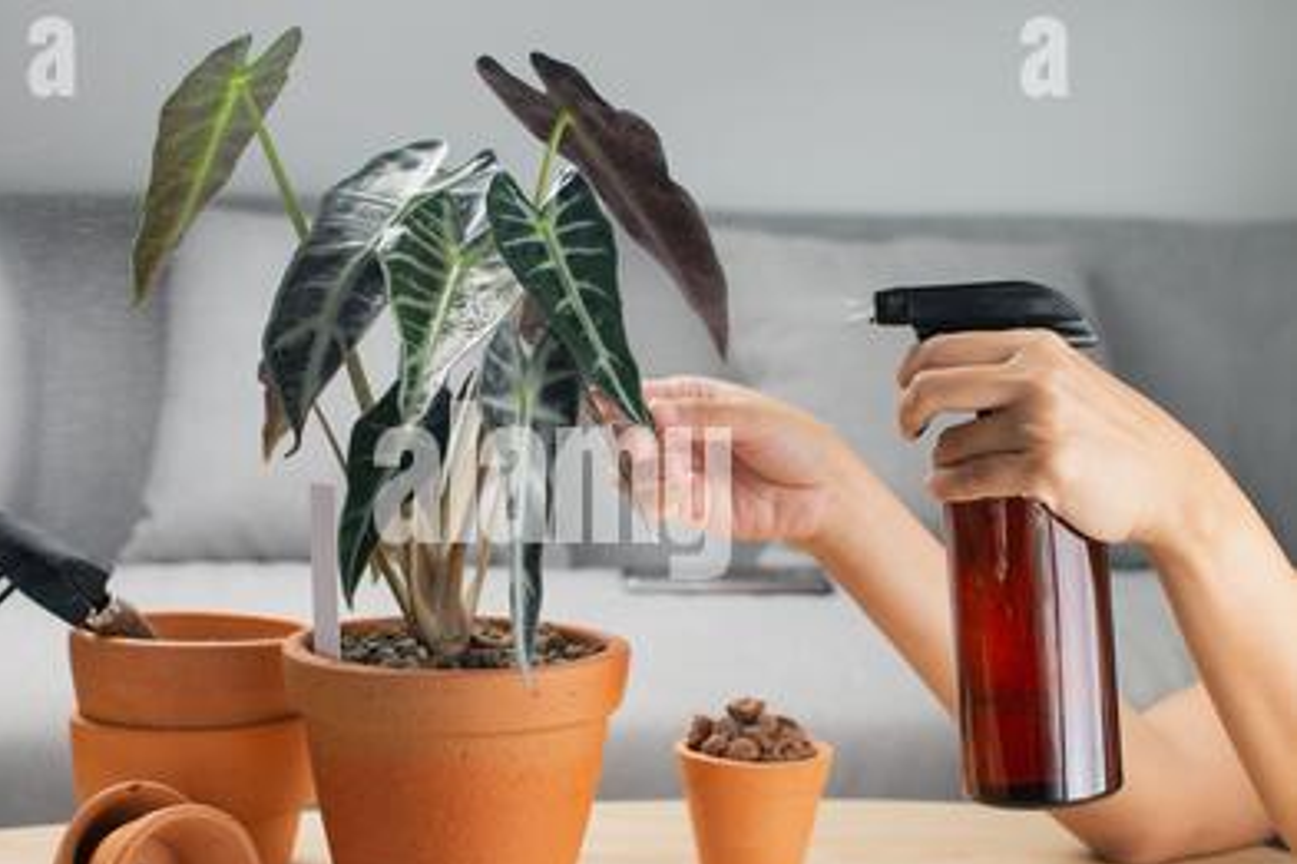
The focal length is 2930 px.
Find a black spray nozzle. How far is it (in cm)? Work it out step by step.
Position in the image: (984, 309)
Endpoints: (875, 302), (1090, 322)
Size in the image = sqrt((1090 - 875)**2 + (322 - 302)**2) = 216 px
Actual size ~ 10.0 cm
Distance from the camera = focal length * actual size / size in the image = 2930 * 10.0 / 216 = 135.6 cm
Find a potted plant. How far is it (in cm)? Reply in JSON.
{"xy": [451, 481], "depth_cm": 135.1}
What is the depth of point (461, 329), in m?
1.280
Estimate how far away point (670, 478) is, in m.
1.562
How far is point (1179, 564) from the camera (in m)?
1.454
